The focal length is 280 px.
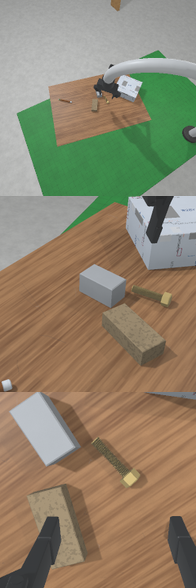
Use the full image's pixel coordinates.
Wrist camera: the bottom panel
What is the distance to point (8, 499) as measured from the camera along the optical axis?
10.95 inches

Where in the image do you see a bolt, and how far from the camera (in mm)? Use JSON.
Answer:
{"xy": [117, 464], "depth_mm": 250}

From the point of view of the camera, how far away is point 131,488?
0.26 m

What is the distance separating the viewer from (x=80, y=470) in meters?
0.27

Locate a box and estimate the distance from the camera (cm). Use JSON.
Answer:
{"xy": [68, 522], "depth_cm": 25.2}

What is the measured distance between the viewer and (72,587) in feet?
0.94

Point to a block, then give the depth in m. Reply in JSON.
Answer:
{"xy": [45, 428], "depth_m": 0.233}

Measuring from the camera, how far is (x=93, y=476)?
10.44 inches
